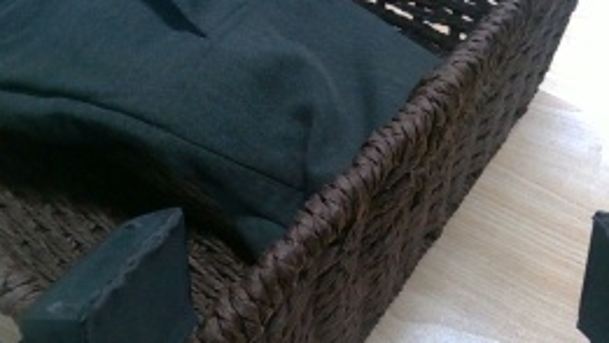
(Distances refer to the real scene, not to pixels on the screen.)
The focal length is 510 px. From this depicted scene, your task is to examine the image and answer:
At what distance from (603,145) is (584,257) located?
0.072 m

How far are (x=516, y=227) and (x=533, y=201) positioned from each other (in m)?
0.018

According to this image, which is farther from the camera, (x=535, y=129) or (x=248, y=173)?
(x=535, y=129)

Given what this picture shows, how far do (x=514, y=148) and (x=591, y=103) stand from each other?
59 millimetres

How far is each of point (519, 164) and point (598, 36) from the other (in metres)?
0.125

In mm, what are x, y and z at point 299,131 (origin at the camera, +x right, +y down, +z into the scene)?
(-1, -17, 222)

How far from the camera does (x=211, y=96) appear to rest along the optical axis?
22.1 cm

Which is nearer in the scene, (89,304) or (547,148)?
(89,304)

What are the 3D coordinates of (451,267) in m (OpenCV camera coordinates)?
(0.067, 0.044, 0.224)

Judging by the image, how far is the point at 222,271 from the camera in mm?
224

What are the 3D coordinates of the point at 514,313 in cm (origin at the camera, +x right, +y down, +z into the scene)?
(9.1, 6.1, 20.8)

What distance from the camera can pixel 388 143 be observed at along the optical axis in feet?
0.414

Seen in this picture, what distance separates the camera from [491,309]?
0.691ft

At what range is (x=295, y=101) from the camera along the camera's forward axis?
0.225 meters

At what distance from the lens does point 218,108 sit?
0.719ft

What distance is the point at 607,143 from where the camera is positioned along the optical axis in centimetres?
26.0

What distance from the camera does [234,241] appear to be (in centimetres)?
22.6

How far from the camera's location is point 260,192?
0.706 ft

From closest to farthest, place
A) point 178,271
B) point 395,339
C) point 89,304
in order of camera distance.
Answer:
1. point 89,304
2. point 178,271
3. point 395,339

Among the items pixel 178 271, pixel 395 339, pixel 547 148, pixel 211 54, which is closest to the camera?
pixel 178 271

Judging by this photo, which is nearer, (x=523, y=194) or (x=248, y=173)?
(x=248, y=173)

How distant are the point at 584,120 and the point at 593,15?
100 millimetres

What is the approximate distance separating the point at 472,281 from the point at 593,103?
138mm
